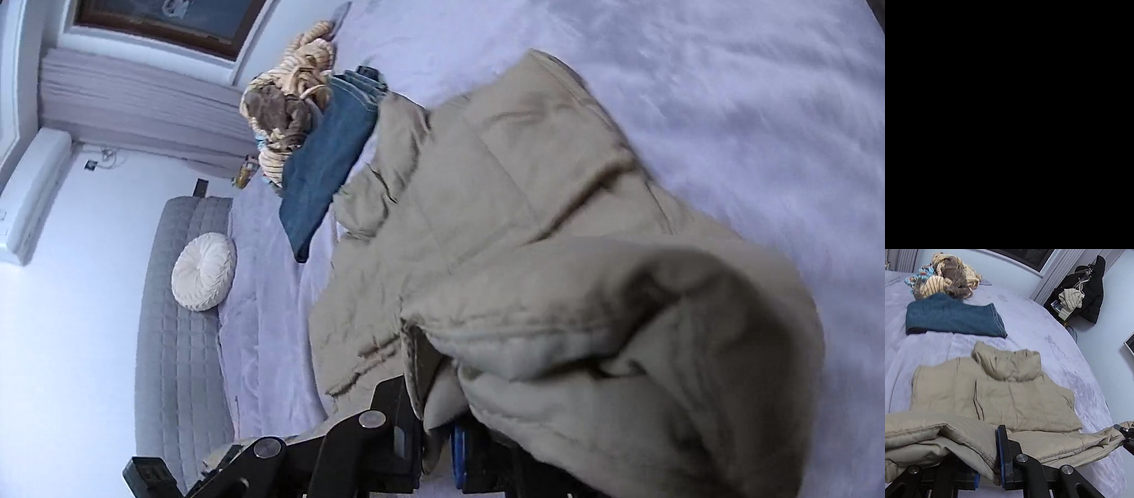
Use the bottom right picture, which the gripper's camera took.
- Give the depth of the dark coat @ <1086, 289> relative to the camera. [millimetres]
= 1444
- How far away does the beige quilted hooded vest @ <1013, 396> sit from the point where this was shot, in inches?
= 16.2
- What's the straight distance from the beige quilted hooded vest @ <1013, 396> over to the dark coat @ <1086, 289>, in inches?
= 71.7
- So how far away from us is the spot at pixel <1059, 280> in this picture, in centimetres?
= 156.3
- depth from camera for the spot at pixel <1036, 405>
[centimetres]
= 40.8
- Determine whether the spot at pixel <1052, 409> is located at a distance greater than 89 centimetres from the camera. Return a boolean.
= false
